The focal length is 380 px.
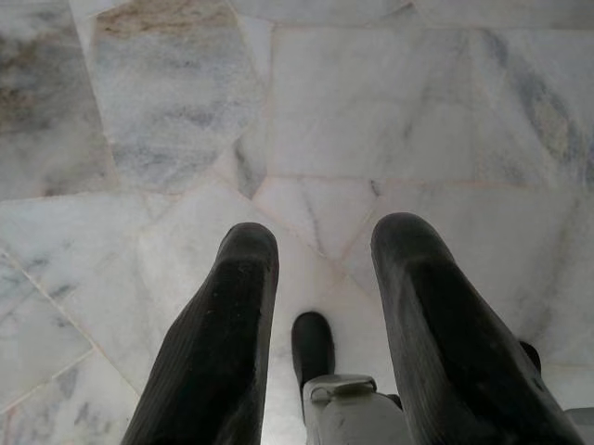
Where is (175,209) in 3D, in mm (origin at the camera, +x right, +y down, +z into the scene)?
(-232, -30, 690)

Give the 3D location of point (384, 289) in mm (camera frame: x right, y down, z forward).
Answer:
(24, 19, 112)

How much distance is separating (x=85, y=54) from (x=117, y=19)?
9.7 centimetres

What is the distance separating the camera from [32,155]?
2.347ft

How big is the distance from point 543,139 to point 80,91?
2.938 ft

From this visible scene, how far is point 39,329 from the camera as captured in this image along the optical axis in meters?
0.67

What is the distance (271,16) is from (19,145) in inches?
21.69

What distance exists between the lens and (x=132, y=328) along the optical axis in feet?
2.17

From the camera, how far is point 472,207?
0.69 m

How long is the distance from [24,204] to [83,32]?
36.4 cm

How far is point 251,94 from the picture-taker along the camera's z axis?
720 millimetres

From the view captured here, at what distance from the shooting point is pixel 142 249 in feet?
2.23

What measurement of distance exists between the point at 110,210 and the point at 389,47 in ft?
2.02

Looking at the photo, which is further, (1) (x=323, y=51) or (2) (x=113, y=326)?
(1) (x=323, y=51)

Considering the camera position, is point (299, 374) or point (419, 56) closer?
point (299, 374)

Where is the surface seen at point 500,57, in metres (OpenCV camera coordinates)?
(0.386, -0.330, 0.731)

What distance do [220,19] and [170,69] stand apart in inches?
5.60

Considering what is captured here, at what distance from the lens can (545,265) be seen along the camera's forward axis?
2.214 feet

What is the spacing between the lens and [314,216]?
2.244 ft

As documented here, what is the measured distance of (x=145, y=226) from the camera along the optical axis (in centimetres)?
68.6

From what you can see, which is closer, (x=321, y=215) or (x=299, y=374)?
(x=299, y=374)
